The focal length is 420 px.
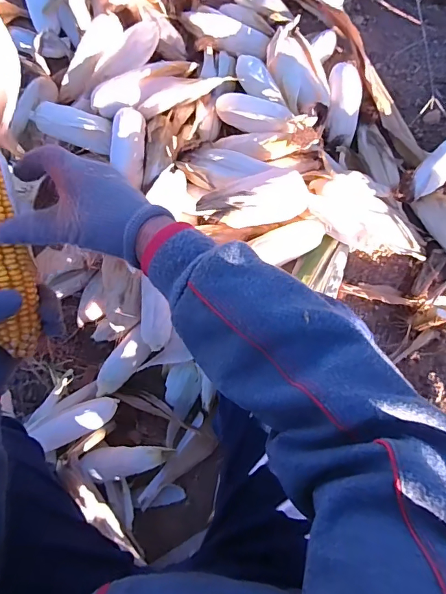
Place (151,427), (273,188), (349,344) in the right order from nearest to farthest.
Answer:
(349,344) → (273,188) → (151,427)

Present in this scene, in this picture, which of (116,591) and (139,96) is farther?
(139,96)

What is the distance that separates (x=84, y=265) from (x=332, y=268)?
1.502 feet

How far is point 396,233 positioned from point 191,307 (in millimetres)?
583

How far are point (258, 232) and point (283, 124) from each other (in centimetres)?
19.6

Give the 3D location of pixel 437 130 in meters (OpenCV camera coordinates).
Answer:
(0.429, -0.335, 0.810)

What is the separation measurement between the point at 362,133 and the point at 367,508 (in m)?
0.760

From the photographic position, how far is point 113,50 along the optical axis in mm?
823

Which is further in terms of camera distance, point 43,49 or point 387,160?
point 43,49

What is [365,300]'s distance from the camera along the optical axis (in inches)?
29.47

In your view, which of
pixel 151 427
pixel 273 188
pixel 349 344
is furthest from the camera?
pixel 151 427

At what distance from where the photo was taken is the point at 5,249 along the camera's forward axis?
34.4cm

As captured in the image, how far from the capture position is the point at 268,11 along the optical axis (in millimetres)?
872

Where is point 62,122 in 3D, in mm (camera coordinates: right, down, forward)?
(-293, -321, 768)

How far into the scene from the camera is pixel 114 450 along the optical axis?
750 millimetres

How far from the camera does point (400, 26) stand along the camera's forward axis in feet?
2.967

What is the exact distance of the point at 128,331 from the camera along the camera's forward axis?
768 millimetres

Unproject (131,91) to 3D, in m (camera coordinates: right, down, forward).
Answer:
(-0.174, -0.394, 0.794)

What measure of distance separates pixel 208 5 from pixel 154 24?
0.129 m

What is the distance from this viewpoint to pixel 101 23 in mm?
808

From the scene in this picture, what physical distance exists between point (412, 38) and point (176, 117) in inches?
21.82

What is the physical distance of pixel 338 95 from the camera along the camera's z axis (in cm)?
80.5
